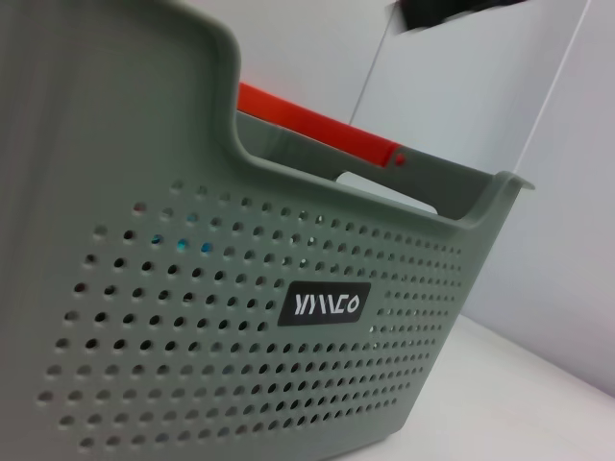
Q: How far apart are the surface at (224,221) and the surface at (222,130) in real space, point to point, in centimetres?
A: The surface at (224,221) and the surface at (222,130) are 3.7 centimetres apart.
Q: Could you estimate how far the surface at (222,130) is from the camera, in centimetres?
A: From the viewpoint of this photo, the surface at (222,130) is 19.5 centimetres away.
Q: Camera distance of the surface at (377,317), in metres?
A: From the lens, the surface at (377,317) is about 0.308 metres away.
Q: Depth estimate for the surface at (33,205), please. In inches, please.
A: The camera sees the surface at (33,205) at a depth of 6.9 inches.
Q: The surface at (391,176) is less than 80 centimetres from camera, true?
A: yep
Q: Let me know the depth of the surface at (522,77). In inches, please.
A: In camera coordinates, the surface at (522,77) has a depth of 31.8 inches.
